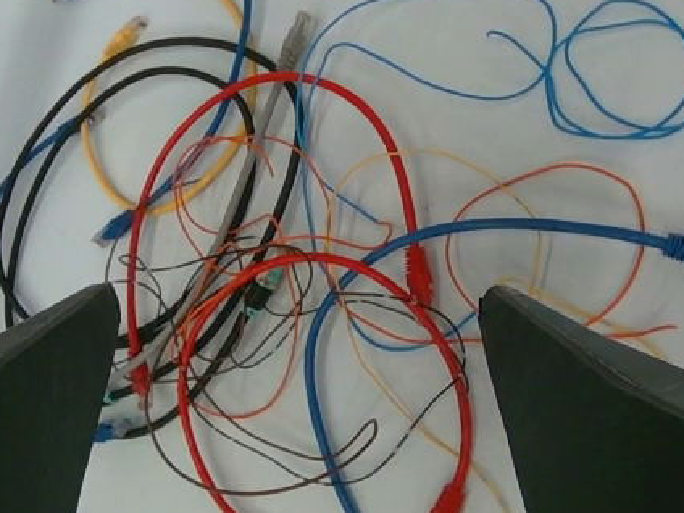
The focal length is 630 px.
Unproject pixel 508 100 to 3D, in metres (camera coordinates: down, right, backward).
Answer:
(-0.090, 0.096, -0.366)

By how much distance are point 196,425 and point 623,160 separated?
0.302m

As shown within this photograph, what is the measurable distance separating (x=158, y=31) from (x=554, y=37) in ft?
1.018

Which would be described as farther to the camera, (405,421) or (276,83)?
(276,83)

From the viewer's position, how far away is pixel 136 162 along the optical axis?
48.2cm

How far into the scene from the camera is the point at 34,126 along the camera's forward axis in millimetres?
546

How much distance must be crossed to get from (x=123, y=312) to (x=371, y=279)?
0.643 feet

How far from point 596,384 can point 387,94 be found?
0.328 metres

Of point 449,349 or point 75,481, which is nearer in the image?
point 75,481

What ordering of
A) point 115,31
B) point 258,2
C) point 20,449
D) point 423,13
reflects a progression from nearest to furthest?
point 20,449, point 423,13, point 258,2, point 115,31

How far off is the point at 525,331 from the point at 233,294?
297 millimetres

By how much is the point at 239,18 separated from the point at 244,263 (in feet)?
0.617

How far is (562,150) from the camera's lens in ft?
1.143

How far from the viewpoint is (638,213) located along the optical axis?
32.8 cm

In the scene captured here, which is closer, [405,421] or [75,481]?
[75,481]

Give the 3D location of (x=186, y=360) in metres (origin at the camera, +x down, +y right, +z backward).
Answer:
(0.066, -0.099, -0.397)

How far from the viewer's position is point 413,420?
0.357m

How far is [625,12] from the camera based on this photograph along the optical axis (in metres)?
0.346

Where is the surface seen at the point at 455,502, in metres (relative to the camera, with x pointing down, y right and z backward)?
(0.127, 0.058, -0.335)

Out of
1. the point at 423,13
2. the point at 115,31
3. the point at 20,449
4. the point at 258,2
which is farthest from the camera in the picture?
the point at 115,31

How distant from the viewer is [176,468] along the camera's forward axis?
416 millimetres

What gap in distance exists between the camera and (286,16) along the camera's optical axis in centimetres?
44.6

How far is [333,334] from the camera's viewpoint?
38.5cm
